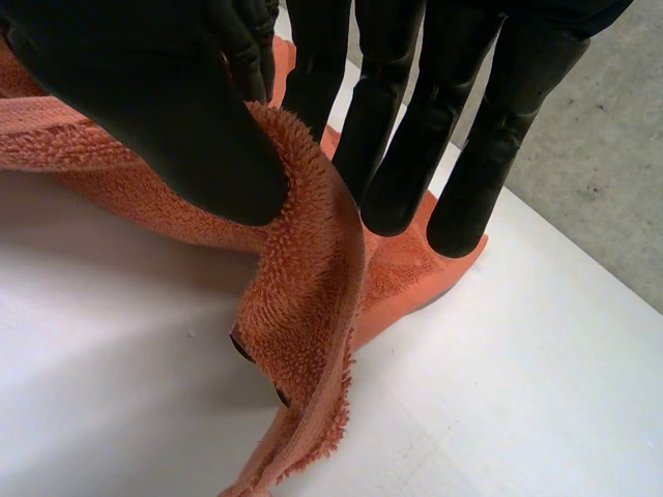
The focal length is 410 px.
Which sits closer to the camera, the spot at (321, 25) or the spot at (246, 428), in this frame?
spot at (321, 25)
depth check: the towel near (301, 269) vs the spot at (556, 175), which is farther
spot at (556, 175)
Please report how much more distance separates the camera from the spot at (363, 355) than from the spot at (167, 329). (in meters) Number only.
0.051
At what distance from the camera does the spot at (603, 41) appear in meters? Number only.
0.563
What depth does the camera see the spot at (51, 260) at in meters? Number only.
0.174
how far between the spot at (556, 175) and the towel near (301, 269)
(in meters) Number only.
0.639
